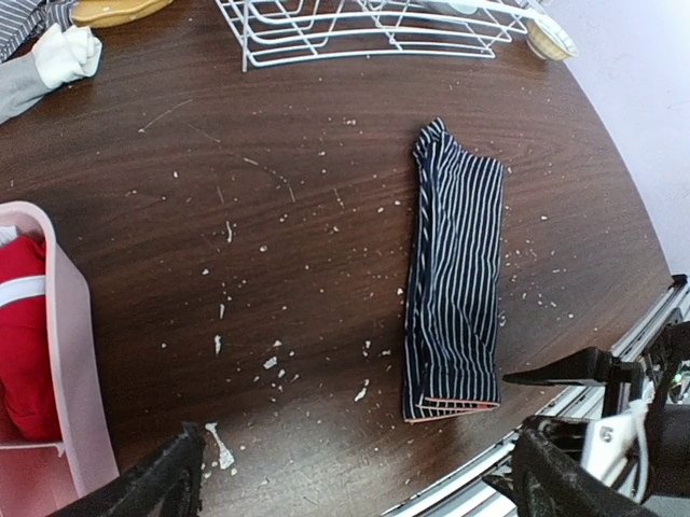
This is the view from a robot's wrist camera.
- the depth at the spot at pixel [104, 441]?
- Estimated at 162 millimeters.
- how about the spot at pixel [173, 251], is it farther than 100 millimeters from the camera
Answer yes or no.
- Yes
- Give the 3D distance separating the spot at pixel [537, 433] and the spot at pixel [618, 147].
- Straight line: 774 millimeters.
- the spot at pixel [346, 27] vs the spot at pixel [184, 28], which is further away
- I'd go with the spot at pixel [346, 27].
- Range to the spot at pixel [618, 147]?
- Estimated at 593 millimeters.
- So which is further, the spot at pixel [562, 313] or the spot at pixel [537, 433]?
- The spot at pixel [562, 313] is more distant.
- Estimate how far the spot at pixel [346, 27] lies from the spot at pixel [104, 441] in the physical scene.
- About 456 millimeters, straight-line.
